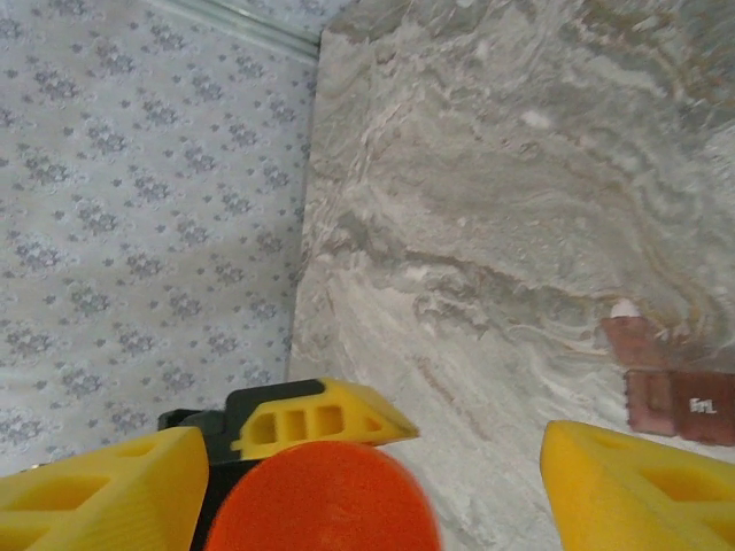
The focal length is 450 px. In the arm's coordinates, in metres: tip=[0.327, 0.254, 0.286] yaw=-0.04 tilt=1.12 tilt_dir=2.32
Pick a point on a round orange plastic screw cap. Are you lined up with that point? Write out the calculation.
Round orange plastic screw cap: pixel (319, 496)
Spot straight below the gripper: right of the image
Gap right in the image ≈ -0.024 m
Gap up in the image ≈ -0.013 m
Image right, in the arm's axes = (cos(yaw), sin(yaw)) = (cos(-0.04), sin(-0.04)) = (0.999, -0.040)
Image up, in the arm's axes = (-sin(yaw), cos(yaw)) = (0.040, 0.999)
Move = gap right × image right + gap up × image up = -0.024 × (0.999, -0.040) + (-0.013) × (0.040, 0.999) = (-0.024, -0.012) m
New position = tip + move = (0.327, 0.254) + (-0.024, -0.012) = (0.303, 0.242) m
Length of the move = √((-0.024)² + (-0.012)²) = 0.027 m
Lined up (within 0.02 m)? 0.027 ≥ 0.02, so no
